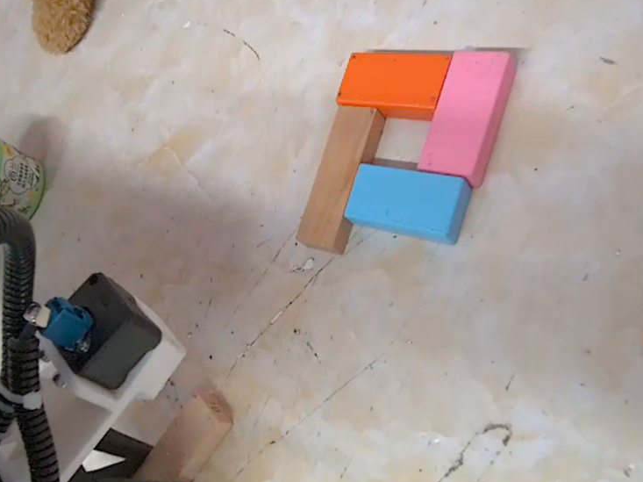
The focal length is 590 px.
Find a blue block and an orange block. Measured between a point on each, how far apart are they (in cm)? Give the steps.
Blue block: pixel (415, 204), depth ≈ 28.8 cm
Orange block: pixel (391, 82), depth ≈ 31.4 cm
Offset across the image ≈ 6.3 cm
Depth offset = 31.4 - 28.8 = 2.6 cm
Total distance = √(offset across the image² + depth offset²) = √(6.3² + 2.6²) = 6.8 cm
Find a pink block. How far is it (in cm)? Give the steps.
Location: (479, 72)
Edge pixels: (449, 175), (488, 52)
Size in the image = √((488 - 449)² + (175 - 52)²) = 129 px
True size ≈ 6.0 cm
Distance from the camera = focal length × true size / size in the image = 590 × 6.0 / 129 = 27.4 cm
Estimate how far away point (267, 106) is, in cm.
37.8
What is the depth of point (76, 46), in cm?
51.9
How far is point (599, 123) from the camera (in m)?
0.265
